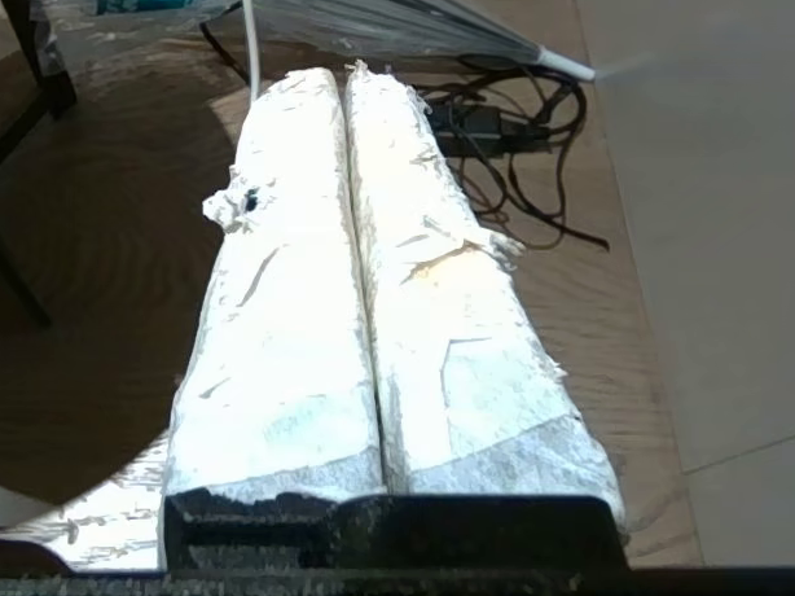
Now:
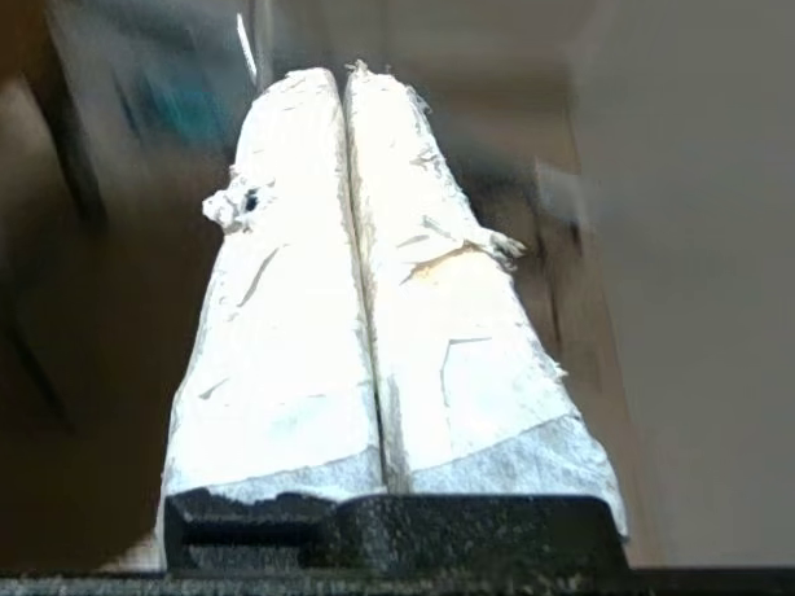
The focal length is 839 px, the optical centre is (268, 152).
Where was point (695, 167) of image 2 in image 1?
[718, 30]
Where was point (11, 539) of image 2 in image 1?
out of view
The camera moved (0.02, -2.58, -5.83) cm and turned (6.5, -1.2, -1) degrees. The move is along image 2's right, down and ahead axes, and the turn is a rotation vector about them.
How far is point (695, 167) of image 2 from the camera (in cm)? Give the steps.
In image 1: (718, 30)
Lens distortion: small
With the camera's turn undone = (718, 30) rotated by (-6.5, 1.2, 1) degrees = (738, 133)
Disparity in x = 738 - 695 = 43 px
Pixels from centre = 738 - 268 = 470 px
Depth = (focal length * move right - pixels from centre * move ahead) / disparity = (839 * 0.02 - 470 * (-5.83)) / 43 = (16.78 - (-2740.1)) / 43 = 2756.88 / 43 = 64.1 cm
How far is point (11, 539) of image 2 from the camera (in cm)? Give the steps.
In image 1: out of view, so can't triangulate
Estimated depth: about 73.6 cm
